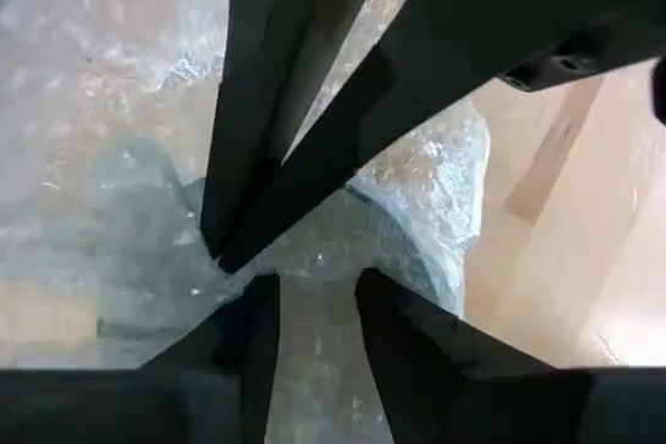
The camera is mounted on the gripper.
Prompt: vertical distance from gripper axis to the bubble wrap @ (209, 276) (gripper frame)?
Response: Up 0.6 centimetres

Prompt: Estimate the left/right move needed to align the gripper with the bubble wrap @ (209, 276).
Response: Left 3.3 centimetres

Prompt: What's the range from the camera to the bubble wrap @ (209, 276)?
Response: 10.4 centimetres

